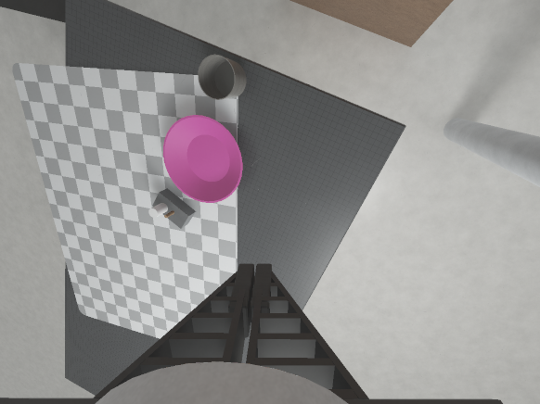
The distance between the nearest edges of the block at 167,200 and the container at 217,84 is 0.200 meters.
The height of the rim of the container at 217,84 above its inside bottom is 0.041 meters.
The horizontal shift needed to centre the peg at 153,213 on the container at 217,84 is 0.247 meters.
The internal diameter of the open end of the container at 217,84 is 0.052 meters.
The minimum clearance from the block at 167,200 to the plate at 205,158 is 0.033 meters.
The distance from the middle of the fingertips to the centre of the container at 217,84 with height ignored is 0.183 meters.
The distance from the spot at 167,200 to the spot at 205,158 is 0.106 meters.
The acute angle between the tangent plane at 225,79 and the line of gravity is 90 degrees.
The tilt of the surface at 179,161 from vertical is 54 degrees.
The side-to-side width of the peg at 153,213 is 0.018 meters.
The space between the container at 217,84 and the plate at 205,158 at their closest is 0.031 meters.
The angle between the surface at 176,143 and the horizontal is 39 degrees.
